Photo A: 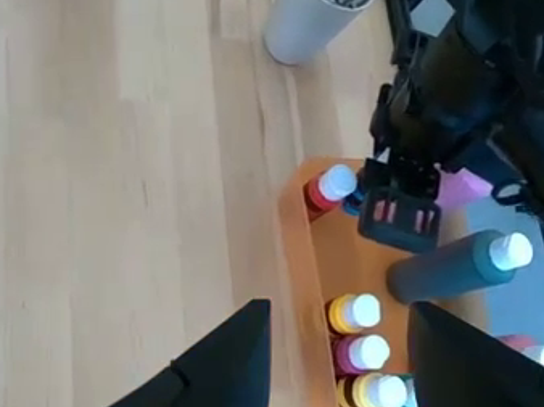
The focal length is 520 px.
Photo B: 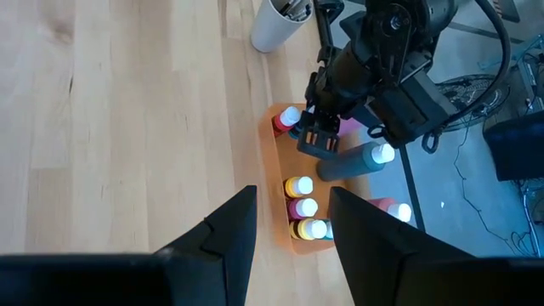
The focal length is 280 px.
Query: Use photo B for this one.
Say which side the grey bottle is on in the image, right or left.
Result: Right.
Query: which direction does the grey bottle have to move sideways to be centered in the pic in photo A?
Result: Left.
